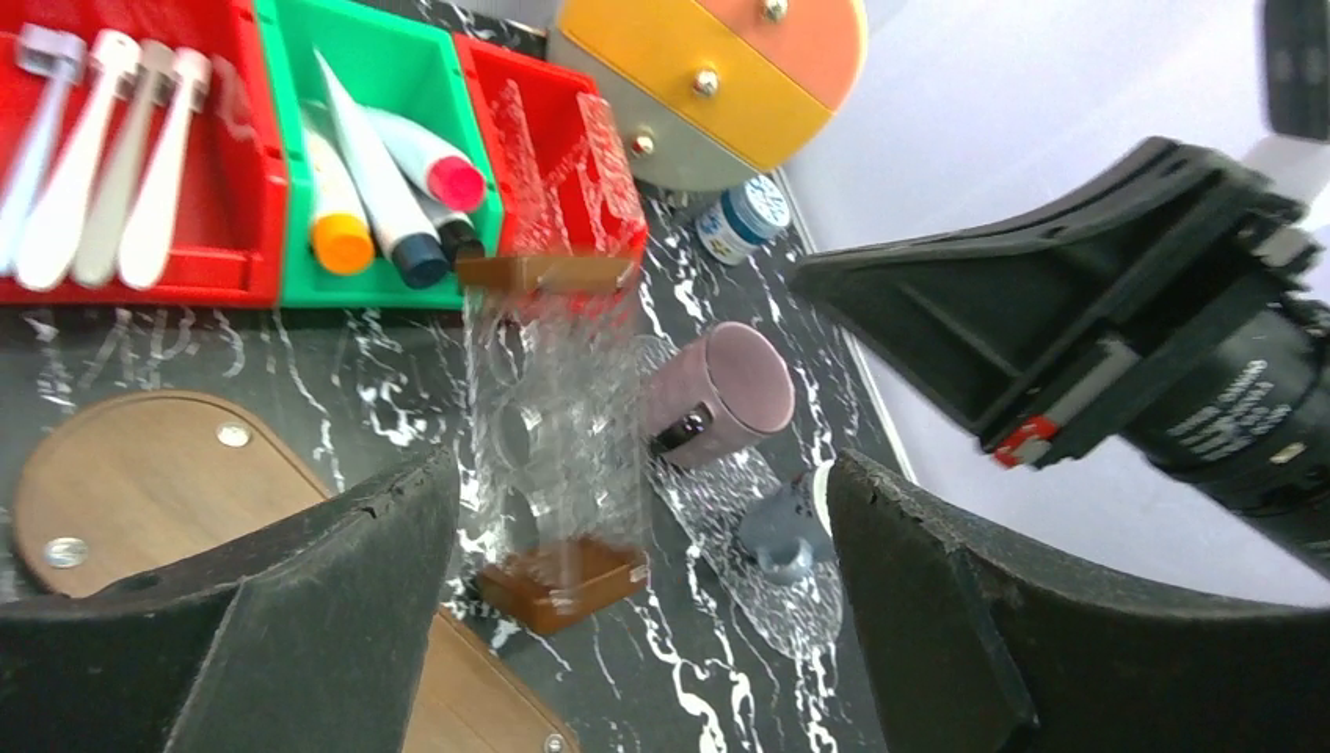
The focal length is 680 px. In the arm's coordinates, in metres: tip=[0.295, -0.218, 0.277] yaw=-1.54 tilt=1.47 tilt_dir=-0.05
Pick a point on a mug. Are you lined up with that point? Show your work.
Mug: at (717, 407)
Going straight down, the gripper lands at: (317, 652)
Gap right in the image ≈ 0.188 m
Gap up in the image ≈ 0.161 m
Image right, in the arm's axes = (cos(yaw), sin(yaw)) = (cos(-1.54), sin(-1.54)) = (0.031, -1.000)
Image up, in the arm's axes = (-sin(yaw), cos(yaw)) = (1.000, 0.031)
Move = gap right × image right + gap up × image up = 0.188 × (0.031, -1.000) + 0.161 × (1.000, 0.031) = (0.167, -0.183) m
Goal = tip + move = (0.295, -0.218) + (0.167, -0.183) = (0.462, -0.401) m
Distance to move = √(0.167² + (-0.183)²) = 0.248 m
Lined up (within 0.02 m)? 0.248 ≥ 0.02, so no
